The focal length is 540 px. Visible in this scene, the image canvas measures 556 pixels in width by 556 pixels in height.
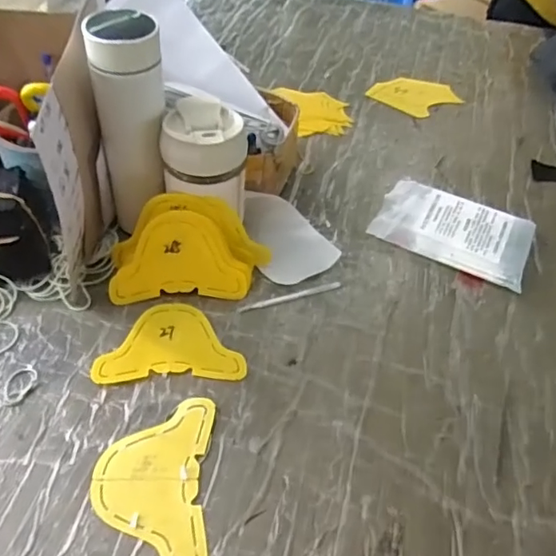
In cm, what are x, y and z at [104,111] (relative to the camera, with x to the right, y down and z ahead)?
(-16.1, -15.4, 50.1)

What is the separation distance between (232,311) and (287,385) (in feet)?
0.33

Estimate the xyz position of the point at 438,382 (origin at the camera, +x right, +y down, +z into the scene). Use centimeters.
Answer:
(15.1, 9.8, 51.2)

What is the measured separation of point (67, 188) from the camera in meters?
0.46

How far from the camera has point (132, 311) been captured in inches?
21.40

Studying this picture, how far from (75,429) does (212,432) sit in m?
0.12

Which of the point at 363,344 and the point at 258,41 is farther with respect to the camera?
the point at 258,41

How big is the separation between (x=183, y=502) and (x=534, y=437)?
305 millimetres

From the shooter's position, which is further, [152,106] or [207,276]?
[207,276]

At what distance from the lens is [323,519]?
422 millimetres

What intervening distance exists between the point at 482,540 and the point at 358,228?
348mm

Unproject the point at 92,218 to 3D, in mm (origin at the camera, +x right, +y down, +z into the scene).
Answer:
(-186, -59, 542)

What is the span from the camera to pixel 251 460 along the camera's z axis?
450 mm

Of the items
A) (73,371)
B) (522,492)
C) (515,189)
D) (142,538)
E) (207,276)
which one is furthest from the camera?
(515,189)

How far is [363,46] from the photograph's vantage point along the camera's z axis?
91.5 cm

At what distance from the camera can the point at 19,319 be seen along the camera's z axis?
527mm

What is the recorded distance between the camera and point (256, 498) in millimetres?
430

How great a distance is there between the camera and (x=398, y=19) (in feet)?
3.21

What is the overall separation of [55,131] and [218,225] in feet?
0.57

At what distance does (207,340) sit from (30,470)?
18.4 cm

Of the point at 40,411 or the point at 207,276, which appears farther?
the point at 207,276

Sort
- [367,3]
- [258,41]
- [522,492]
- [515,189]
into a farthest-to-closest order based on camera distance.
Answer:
1. [367,3]
2. [258,41]
3. [515,189]
4. [522,492]

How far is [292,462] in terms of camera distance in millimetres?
450
